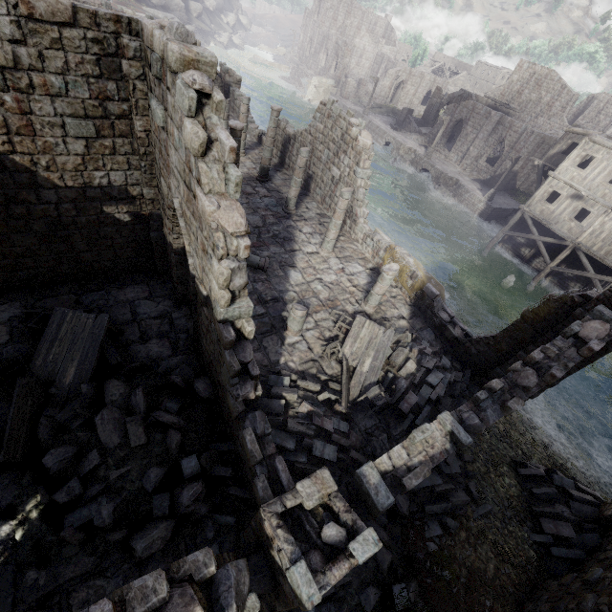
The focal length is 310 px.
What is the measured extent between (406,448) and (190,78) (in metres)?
8.21

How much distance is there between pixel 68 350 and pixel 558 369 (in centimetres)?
1230

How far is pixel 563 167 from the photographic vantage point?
22.6 meters

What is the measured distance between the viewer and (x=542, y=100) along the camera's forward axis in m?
47.9

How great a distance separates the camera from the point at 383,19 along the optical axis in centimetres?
7175

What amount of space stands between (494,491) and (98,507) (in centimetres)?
1110

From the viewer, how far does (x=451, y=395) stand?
33.6ft

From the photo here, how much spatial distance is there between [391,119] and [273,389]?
2174 inches

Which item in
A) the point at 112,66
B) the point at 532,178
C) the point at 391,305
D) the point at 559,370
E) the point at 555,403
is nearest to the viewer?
the point at 112,66

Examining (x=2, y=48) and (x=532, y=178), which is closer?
(x=2, y=48)

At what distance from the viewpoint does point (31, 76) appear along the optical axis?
6297 mm

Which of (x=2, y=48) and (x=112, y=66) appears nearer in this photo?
(x=2, y=48)

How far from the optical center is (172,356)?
29.1 feet

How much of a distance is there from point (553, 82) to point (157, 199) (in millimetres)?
64113

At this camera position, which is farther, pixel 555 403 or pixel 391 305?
pixel 555 403

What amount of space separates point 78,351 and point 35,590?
14.9 feet

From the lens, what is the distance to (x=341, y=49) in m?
55.8

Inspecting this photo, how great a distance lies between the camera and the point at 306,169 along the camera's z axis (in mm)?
18719

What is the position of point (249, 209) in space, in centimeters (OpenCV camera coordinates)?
(-291, -492, 1566)

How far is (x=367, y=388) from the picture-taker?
32.2 feet

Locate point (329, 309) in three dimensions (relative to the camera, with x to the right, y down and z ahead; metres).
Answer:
(0.94, 0.13, 12.30)

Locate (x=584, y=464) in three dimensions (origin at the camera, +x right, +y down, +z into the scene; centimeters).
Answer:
(1234, 701, 1355)

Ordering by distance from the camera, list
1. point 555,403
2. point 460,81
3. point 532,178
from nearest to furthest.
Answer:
1. point 555,403
2. point 532,178
3. point 460,81
